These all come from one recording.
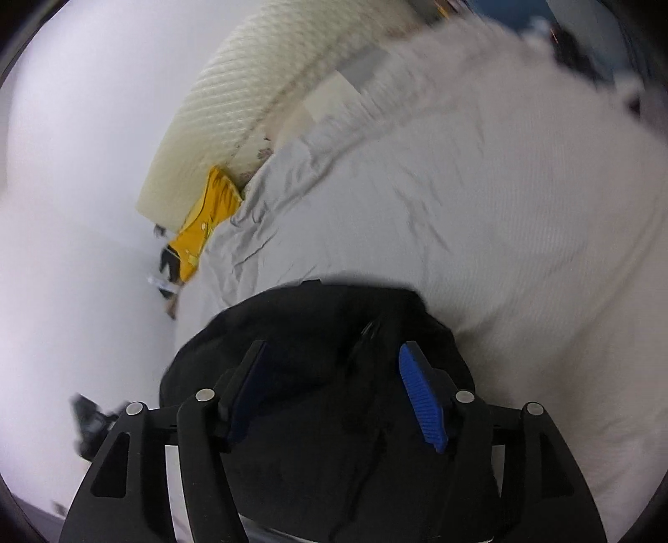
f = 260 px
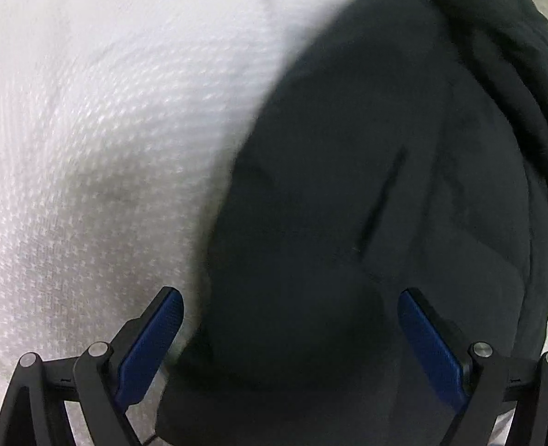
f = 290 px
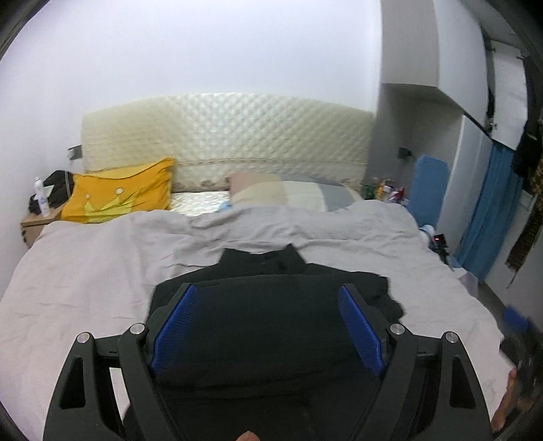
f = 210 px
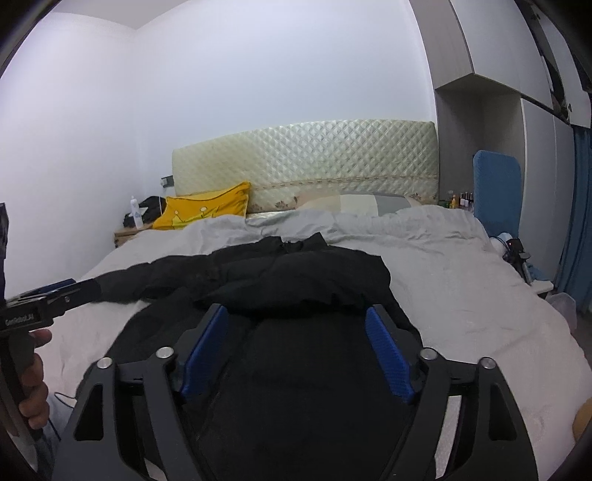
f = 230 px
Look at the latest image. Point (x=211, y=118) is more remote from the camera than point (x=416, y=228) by 53.6 cm.
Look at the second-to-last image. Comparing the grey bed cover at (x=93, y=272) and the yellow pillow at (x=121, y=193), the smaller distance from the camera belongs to the grey bed cover.
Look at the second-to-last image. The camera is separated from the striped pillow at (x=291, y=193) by 90.4 cm.
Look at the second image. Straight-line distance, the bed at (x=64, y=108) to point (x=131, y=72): 4.2 cm.
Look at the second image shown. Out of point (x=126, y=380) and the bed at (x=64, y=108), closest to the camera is point (x=126, y=380).
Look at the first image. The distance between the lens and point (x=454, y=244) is 31.5 cm.
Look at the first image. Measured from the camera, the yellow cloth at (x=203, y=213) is 114.2 cm away.
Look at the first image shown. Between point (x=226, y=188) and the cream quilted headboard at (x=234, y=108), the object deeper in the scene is point (x=226, y=188).
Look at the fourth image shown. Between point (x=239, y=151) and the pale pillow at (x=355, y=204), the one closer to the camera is the pale pillow at (x=355, y=204).
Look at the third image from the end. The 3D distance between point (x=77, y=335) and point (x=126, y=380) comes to 7.7 cm.
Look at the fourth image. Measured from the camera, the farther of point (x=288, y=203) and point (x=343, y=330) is point (x=288, y=203).
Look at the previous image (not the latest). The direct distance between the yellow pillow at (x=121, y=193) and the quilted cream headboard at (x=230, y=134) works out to 61.9 cm.
